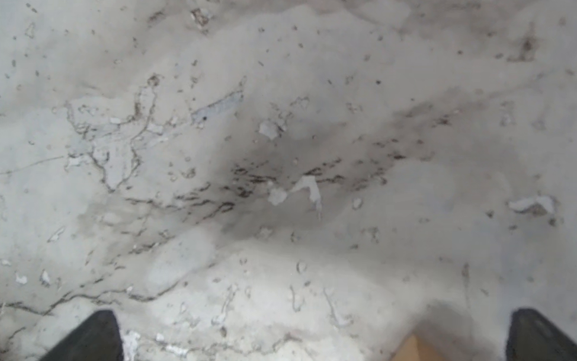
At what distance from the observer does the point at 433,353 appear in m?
0.118

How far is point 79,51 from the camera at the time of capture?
0.420 ft

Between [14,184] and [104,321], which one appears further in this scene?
[14,184]

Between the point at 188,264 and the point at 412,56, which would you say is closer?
the point at 412,56

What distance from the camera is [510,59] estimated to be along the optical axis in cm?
10.1

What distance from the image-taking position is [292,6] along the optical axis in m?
0.110

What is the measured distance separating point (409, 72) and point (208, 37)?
0.060m

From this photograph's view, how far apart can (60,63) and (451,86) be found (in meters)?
0.123

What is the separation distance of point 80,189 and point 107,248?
2.0 centimetres

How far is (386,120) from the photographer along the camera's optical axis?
0.111m

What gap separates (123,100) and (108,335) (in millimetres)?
64

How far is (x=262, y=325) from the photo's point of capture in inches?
5.17

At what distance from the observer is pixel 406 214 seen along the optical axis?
11.5cm

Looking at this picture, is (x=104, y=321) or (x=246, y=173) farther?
(x=246, y=173)

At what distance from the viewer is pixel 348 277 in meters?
0.123

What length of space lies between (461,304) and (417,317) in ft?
0.042

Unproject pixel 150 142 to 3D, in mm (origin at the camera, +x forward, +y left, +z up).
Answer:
(128, 44, 12)

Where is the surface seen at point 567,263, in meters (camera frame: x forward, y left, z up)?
(0.108, -0.074, -0.020)

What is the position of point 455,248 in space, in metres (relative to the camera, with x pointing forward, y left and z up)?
(0.114, -0.047, -0.017)

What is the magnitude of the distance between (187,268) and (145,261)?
1.5 centimetres

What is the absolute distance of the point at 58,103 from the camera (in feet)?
0.436
